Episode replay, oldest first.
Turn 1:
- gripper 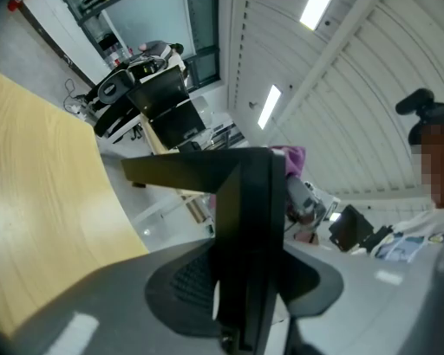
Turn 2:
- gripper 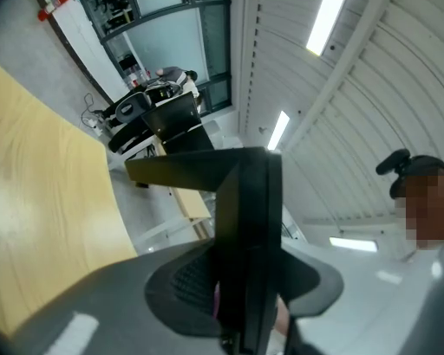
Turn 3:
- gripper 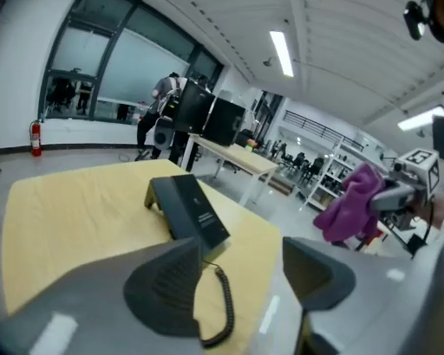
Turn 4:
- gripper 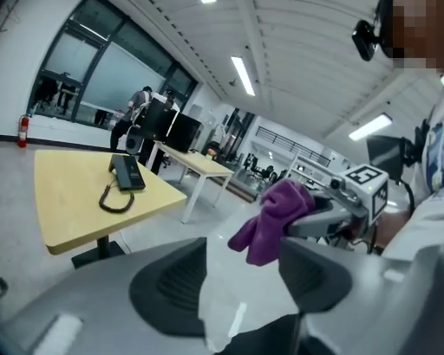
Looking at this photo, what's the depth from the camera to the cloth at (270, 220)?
About 15.5 cm.
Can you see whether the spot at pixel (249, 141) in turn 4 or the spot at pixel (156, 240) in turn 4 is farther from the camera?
The spot at pixel (249, 141) in turn 4.
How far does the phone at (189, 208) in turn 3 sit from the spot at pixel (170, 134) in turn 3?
About 173.7 cm.
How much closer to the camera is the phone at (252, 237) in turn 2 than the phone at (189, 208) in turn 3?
20.2 cm.
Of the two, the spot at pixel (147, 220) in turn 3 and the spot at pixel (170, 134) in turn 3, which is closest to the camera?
The spot at pixel (147, 220) in turn 3.
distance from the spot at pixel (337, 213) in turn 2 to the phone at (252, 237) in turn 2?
About 286.7 cm.
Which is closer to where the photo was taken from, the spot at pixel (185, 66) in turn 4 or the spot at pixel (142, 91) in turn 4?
The spot at pixel (142, 91) in turn 4.
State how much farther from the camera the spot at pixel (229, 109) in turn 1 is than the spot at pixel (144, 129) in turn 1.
About 295.3 cm.
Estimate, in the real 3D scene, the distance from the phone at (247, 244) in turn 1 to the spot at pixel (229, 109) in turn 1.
About 462.1 cm.
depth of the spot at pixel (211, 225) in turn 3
About 26.9 cm.
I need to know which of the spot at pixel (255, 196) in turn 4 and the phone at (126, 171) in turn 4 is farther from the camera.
The spot at pixel (255, 196) in turn 4.
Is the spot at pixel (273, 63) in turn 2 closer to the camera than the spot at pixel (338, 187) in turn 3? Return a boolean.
True
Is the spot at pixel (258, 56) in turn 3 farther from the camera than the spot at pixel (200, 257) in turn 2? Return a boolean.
True
